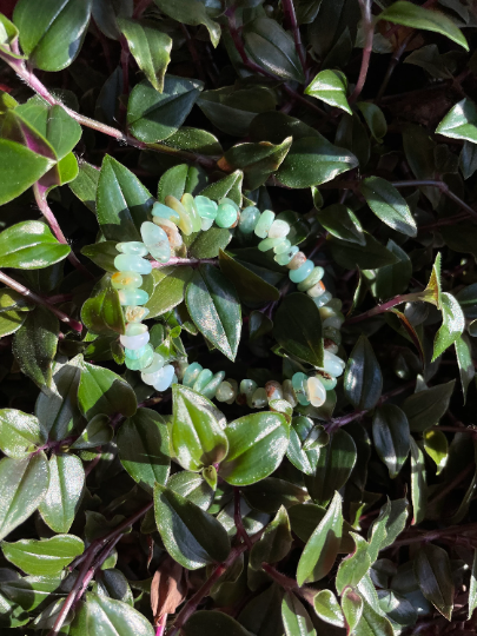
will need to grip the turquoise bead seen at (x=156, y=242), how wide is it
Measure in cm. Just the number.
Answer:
0.6
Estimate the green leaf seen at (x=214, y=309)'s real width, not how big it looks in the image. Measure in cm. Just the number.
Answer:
1.4
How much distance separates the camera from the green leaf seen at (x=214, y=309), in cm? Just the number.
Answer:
19.8
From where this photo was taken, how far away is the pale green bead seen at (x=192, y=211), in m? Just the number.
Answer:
0.193
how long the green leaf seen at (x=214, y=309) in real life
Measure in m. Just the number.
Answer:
0.028
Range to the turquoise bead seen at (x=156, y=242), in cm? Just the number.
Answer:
18.2
